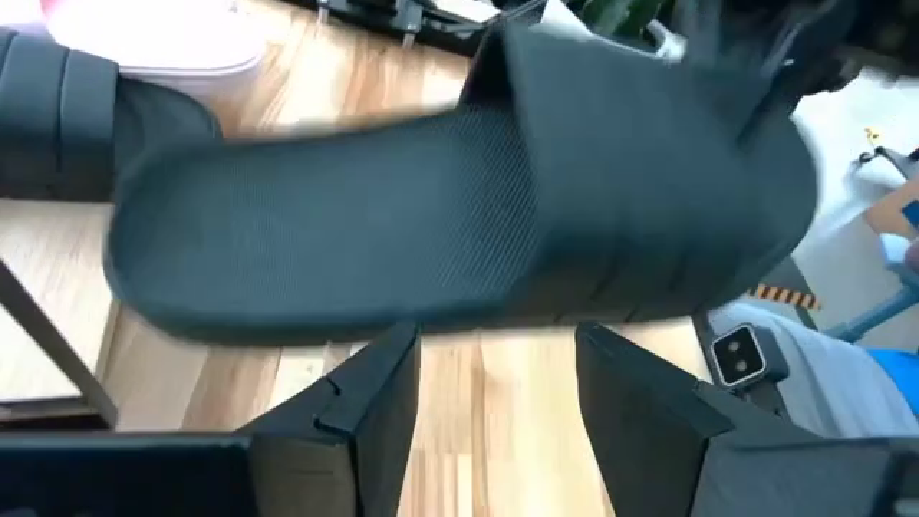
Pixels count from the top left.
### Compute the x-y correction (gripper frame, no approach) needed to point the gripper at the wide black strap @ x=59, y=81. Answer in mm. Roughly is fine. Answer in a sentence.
The gripper should go 235 millimetres to the left and 63 millimetres up.

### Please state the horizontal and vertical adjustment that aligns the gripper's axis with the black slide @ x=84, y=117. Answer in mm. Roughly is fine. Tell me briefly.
You'd move 221 millimetres to the left and 44 millimetres up.

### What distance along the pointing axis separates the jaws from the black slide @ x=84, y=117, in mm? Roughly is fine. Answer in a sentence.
Along the gripper's pointing direction, the black slide @ x=84, y=117 lies ahead of the fingertips by 170 millimetres.

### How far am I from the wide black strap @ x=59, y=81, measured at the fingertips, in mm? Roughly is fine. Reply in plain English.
Straight-line range from the fingertips to the wide black strap @ x=59, y=81: 301 millimetres.

